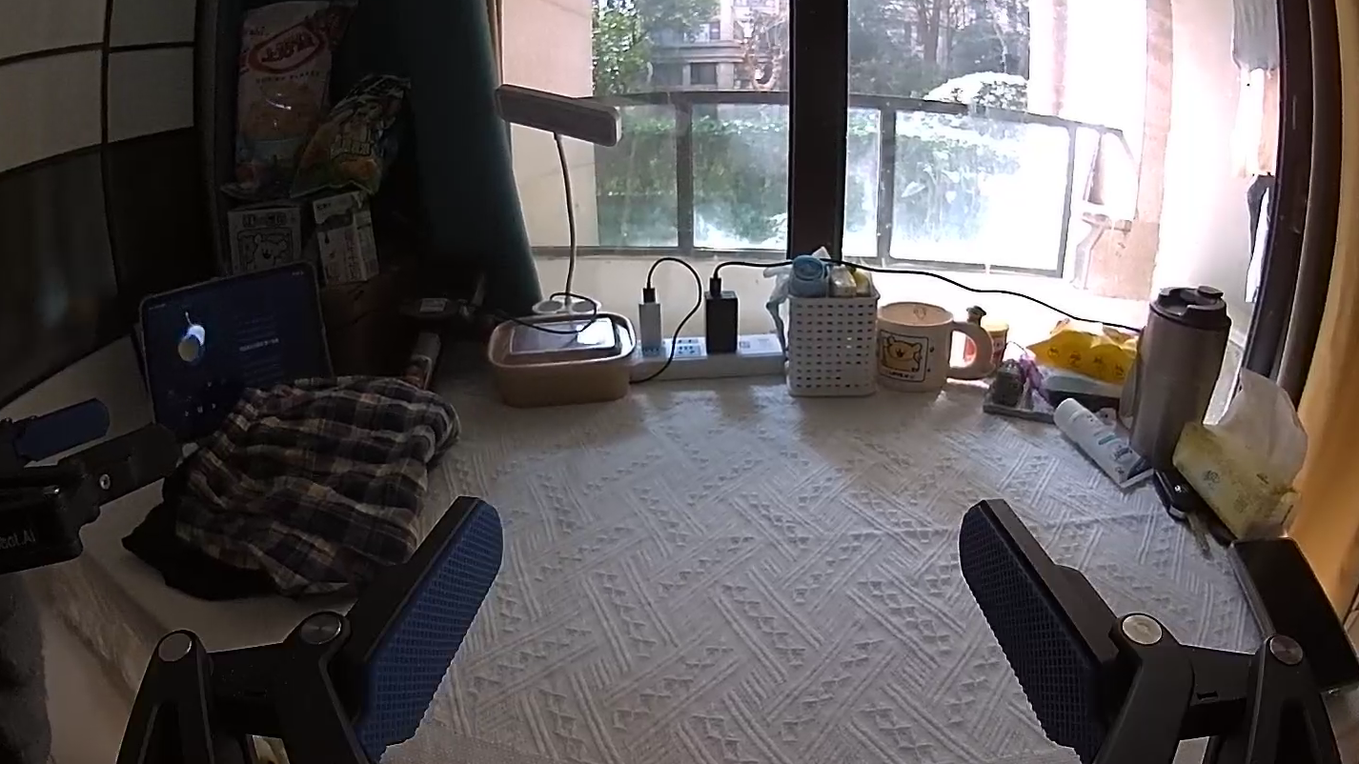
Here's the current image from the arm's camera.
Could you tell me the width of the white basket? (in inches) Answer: 3.7 inches
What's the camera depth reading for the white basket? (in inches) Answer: 24.6 inches
